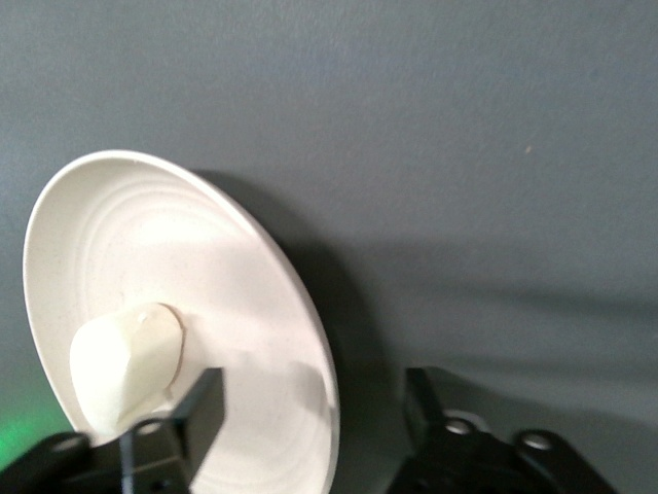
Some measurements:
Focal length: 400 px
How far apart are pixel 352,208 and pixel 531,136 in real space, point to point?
Approx. 6 centimeters
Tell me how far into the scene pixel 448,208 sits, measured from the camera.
Approx. 14 centimeters
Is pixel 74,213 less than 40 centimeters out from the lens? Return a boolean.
True
